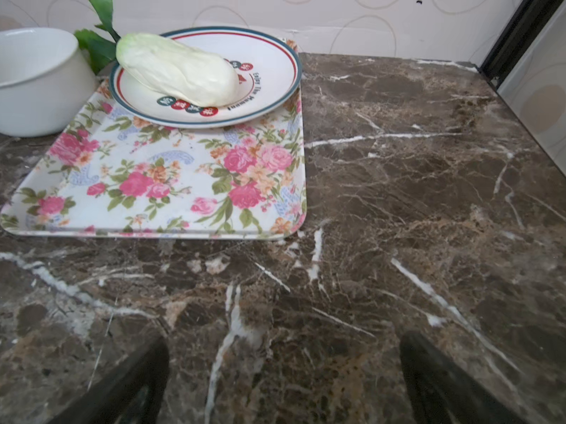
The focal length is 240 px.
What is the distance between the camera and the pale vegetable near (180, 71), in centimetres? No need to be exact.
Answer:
From the viewpoint of this photo, the pale vegetable near (180, 71) is 22 centimetres away.
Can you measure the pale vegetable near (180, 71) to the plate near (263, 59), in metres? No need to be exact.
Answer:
Going straight from the pale vegetable near (180, 71) to the plate near (263, 59) covers 0.12 metres.
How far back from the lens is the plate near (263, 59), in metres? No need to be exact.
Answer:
The plate near (263, 59) is at a depth of 0.30 metres.
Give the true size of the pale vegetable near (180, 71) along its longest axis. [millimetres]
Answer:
Measured end to end, the pale vegetable near (180, 71) is approximately 127 millimetres.
